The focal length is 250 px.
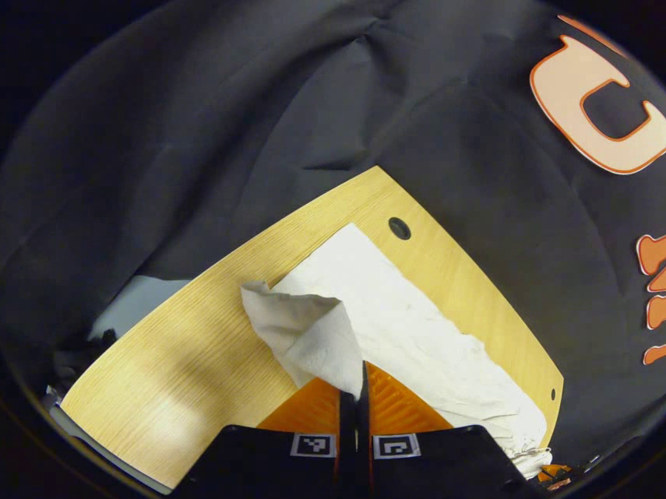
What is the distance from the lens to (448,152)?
0.42 metres

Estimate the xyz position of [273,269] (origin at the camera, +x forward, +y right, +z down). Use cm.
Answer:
(32.0, -7.8, 3.0)

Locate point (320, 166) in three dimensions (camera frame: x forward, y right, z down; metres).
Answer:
(0.554, -0.032, -0.221)

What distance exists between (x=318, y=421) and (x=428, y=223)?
1.846 ft

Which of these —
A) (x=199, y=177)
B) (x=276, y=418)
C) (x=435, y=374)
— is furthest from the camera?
(x=199, y=177)

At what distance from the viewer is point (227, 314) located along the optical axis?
256 millimetres

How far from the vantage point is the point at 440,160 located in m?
0.45

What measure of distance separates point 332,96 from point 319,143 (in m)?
0.12

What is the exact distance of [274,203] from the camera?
0.64 meters

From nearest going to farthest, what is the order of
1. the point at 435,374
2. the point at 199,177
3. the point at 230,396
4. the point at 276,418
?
the point at 276,418 → the point at 230,396 → the point at 435,374 → the point at 199,177

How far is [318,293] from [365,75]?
1.497 feet

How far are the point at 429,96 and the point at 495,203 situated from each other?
0.902ft

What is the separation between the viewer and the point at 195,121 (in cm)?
35.3

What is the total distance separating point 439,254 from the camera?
1.730ft

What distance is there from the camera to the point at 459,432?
0.06m

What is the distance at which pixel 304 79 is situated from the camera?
387 millimetres

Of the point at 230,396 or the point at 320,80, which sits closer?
the point at 230,396

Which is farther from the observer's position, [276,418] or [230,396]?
[230,396]

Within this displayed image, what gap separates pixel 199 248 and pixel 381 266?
0.57 m

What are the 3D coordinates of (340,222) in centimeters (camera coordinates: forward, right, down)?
(43.1, 1.2, -5.4)

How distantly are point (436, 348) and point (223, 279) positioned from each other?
35.4 cm

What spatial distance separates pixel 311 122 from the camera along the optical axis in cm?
46.2

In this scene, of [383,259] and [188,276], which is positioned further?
[188,276]
